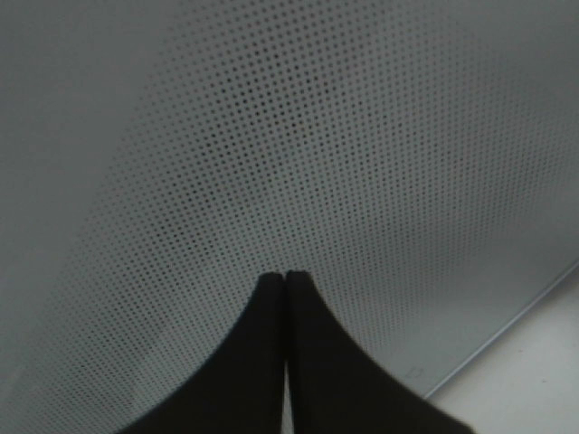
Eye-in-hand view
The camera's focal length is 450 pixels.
Using depth, how far is the point at (318, 372) from the point at (341, 395)?
Answer:
about 0.8cm
Which of the point at (318, 372) and the point at (570, 357) is the camera farther from?
Answer:
the point at (570, 357)
Quick one: depth of the point at (315, 299)?
Answer:
about 10.1cm
What's the depth of the point at (346, 412) in this frame?
Answer:
about 6.1cm
How far away does the point at (341, 395) sit from the point where this was shot?
Answer:
about 6.6cm
The point at (315, 299) is how far from the point at (279, 392)?
Answer:
about 3.3cm
How far does the point at (346, 412) sit from the point at (570, 357)?
Answer:
about 19.6cm
